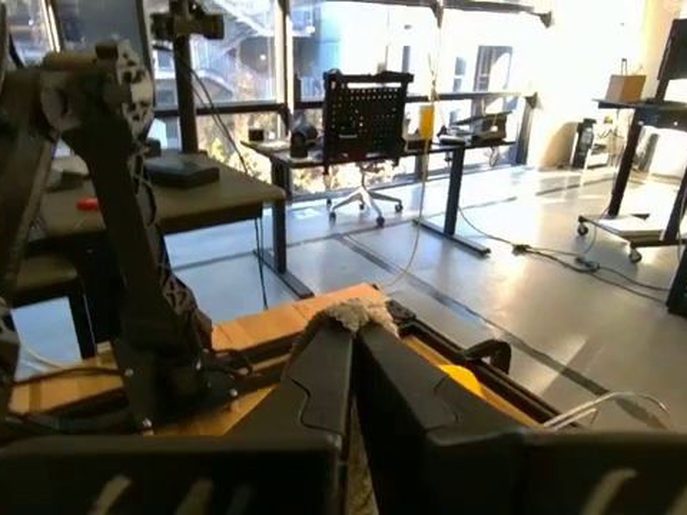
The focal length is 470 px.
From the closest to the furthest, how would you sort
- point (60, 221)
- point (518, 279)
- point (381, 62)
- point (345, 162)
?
point (60, 221) < point (345, 162) < point (518, 279) < point (381, 62)

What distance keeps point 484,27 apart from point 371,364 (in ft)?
15.847

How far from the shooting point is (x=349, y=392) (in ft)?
0.247

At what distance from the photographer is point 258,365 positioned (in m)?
0.657

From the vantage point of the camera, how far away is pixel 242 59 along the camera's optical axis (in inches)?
136.71

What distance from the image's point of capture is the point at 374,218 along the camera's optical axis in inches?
149.88

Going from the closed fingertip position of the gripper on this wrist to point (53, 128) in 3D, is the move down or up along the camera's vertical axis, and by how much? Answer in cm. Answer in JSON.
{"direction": "up", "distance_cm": 10.9}

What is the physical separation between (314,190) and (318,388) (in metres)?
3.869

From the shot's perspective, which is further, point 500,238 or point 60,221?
point 500,238

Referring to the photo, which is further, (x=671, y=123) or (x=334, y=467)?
(x=671, y=123)

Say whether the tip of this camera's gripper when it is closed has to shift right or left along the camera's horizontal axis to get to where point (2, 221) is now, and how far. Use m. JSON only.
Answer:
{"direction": "left", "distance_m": 0.209}

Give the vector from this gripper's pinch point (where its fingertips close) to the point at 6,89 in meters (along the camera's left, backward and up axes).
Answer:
(0.228, -0.182, 0.131)

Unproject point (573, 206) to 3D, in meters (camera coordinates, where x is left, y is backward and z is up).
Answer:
(-1.982, -4.154, 0.440)

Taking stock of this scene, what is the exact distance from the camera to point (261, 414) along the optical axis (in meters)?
0.062

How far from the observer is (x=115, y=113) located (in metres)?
0.356

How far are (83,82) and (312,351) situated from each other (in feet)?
1.167

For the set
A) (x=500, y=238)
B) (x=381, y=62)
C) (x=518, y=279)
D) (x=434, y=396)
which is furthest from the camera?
(x=381, y=62)

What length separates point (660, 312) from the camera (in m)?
2.588

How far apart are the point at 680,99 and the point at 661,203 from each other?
2.567 feet

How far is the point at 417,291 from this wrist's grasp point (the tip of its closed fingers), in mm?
2638

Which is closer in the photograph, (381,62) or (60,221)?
(60,221)

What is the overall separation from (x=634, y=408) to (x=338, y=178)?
2696 millimetres

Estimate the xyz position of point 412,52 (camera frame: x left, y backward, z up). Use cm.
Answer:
(-59.0, -403.2, 176.9)

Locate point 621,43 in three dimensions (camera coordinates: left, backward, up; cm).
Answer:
(-244.7, -424.3, 189.0)

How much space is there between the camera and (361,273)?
2869 mm

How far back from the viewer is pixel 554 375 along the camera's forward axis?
204.9cm

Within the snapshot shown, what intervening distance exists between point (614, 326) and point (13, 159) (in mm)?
2718
